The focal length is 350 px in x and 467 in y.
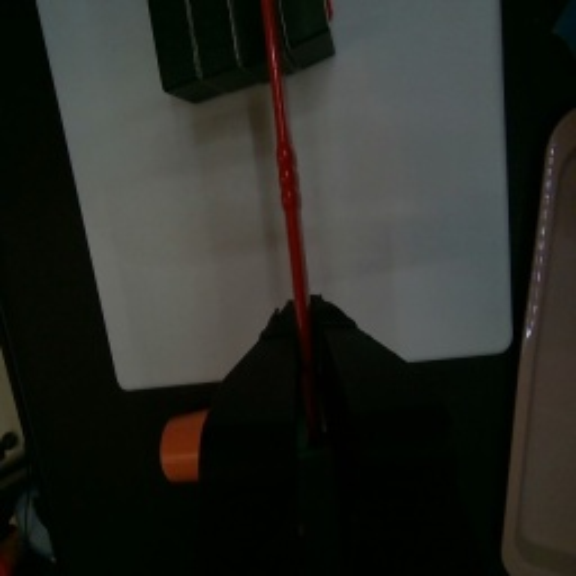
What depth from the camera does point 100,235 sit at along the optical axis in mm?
254

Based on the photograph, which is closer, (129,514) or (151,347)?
(151,347)

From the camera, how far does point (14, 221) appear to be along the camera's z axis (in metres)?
0.269

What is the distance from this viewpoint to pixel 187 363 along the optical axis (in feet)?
0.845

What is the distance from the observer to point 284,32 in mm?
164

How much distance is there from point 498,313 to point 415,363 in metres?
0.052

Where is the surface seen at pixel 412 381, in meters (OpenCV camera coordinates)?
(0.030, 0.017, 0.085)

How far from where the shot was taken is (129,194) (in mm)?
242

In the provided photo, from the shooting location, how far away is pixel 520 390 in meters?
0.201

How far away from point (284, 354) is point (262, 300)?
13.3 cm

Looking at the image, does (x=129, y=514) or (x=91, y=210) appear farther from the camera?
(x=129, y=514)

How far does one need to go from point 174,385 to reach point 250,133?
0.489ft

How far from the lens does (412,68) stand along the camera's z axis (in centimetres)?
18.8

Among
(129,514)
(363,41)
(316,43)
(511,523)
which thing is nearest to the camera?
(316,43)

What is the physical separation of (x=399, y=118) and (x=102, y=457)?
0.301 meters

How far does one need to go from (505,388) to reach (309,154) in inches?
6.20

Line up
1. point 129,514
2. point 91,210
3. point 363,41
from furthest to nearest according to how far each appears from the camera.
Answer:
point 129,514 → point 91,210 → point 363,41

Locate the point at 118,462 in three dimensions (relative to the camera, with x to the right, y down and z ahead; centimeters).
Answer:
(-14.5, 10.9, 29.3)

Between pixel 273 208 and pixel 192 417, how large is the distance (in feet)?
0.412

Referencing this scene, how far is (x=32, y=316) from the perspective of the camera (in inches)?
11.15

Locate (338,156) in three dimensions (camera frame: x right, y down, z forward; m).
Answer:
(0.028, -0.058, 0.206)

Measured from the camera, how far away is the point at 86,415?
29.1 cm

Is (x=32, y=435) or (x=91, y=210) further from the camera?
(x=32, y=435)
